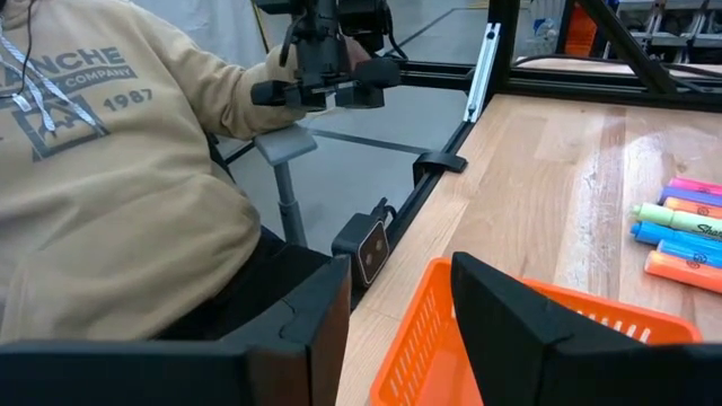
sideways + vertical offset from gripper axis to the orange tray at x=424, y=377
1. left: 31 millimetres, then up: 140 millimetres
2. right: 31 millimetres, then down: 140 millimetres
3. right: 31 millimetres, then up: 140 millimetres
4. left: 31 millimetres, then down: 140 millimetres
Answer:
2
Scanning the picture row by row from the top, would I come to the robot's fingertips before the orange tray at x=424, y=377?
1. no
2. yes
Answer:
2
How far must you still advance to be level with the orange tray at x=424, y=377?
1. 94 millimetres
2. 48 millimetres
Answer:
1
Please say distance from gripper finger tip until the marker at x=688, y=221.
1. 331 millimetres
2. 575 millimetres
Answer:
1
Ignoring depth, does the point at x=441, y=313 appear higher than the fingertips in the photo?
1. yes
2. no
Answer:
2
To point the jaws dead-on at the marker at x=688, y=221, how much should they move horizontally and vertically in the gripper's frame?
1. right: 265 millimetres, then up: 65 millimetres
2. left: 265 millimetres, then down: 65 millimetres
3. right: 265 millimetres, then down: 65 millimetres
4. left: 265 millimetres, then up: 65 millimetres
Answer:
3
